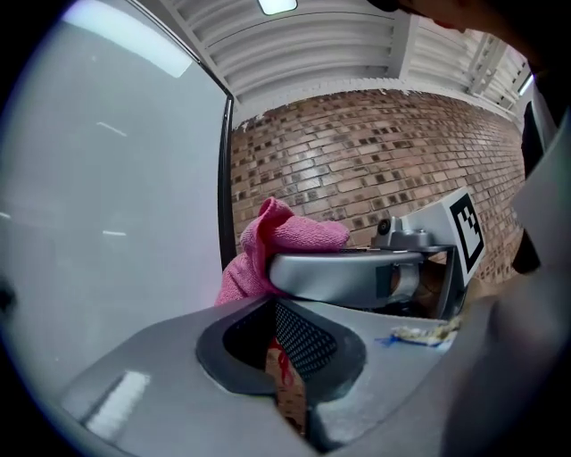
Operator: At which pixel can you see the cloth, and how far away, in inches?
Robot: (277, 236), 3.3 inches
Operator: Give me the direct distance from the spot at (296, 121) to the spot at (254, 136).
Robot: The distance is about 10.9 inches.
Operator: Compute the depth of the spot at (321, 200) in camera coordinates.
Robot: It's roughly 22.9 inches from the lens.
